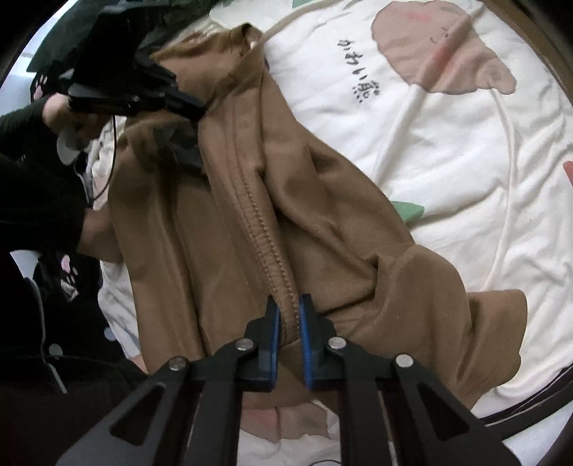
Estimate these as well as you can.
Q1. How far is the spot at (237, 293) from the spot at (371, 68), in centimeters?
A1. 25 centimeters.

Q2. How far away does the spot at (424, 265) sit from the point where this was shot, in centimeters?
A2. 10 centimeters.

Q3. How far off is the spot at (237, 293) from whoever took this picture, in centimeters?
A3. 19 centimeters.

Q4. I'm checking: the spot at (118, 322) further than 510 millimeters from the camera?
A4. No.

